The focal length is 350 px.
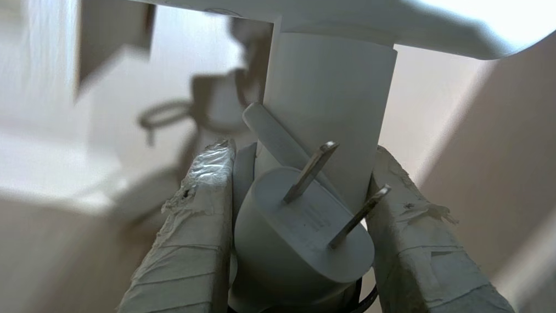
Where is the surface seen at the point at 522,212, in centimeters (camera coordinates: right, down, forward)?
(12.9, 3.0, 18.7)

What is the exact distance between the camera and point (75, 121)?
26.1 cm

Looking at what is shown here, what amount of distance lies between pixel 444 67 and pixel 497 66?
3.0 cm

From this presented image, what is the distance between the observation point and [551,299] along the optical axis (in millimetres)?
278

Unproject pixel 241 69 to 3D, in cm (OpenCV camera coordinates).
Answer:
(-2.7, -6.3, 25.6)

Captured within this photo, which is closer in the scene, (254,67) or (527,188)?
(527,188)

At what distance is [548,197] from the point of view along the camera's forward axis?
17.5 cm

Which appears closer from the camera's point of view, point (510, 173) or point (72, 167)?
point (510, 173)

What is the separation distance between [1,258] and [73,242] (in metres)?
0.05

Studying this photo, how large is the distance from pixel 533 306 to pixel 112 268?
34.7 cm

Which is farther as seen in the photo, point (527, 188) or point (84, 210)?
point (84, 210)

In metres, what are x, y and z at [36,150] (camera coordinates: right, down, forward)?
(-0.190, -0.005, 0.268)

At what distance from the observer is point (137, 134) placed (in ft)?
0.89

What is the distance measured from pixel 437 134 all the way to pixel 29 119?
301 mm

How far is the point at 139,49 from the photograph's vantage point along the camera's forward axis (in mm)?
243

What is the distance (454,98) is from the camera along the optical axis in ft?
0.81

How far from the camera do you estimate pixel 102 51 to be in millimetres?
240

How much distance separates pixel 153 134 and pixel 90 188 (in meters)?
0.08

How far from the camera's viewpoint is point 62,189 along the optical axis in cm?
28.5

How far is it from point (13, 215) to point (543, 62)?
14.83 inches

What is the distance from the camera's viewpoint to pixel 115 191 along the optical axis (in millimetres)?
290
